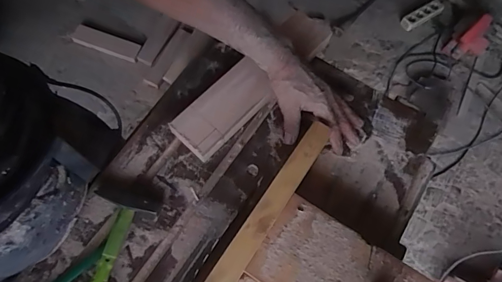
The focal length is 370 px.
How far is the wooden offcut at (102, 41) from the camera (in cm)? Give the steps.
Edges: (74, 31), (137, 53)
Real size ≈ 27.7 cm
Size in the image = √((137 − 74)² + (53 − 31)²) = 67 px
Depth = focal length × real size ÷ size in the image = 370 × 27.7 ÷ 67 = 153.0 cm
